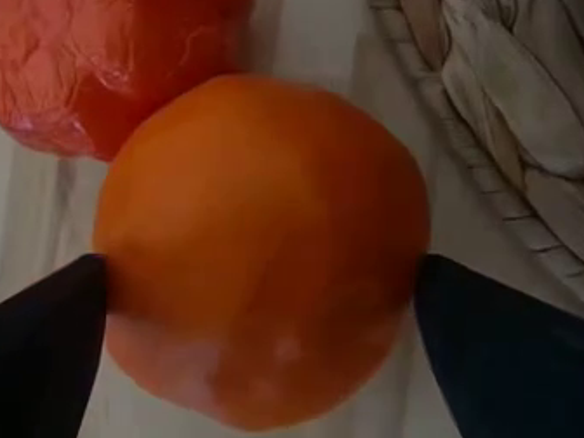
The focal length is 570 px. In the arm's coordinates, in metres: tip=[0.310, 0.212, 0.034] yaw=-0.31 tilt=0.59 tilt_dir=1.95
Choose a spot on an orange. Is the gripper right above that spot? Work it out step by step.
Orange: pixel (261, 219)
Where the gripper would land: (272, 285)
Gap right in the image ≈ 0.005 m
Gap up in the image ≈ 0.012 m
Image right, in the arm's axes = (cos(yaw), sin(yaw)) = (cos(-0.31), sin(-0.31)) = (0.952, -0.305)
Image up, in the arm's axes = (-sin(yaw), cos(yaw)) = (0.305, 0.952)
Move = gap right × image right + gap up × image up = 0.005 × (0.952, -0.305) + 0.012 × (0.305, 0.952) = (0.008, 0.010) m
Target = tip + move = (0.310, 0.212) + (0.008, 0.010) = (0.318, 0.222) m
Length of the move = √(0.008² + 0.010²) = 0.013 m
Lined up (within 0.02 m)? 0.013 < 0.02, so yes
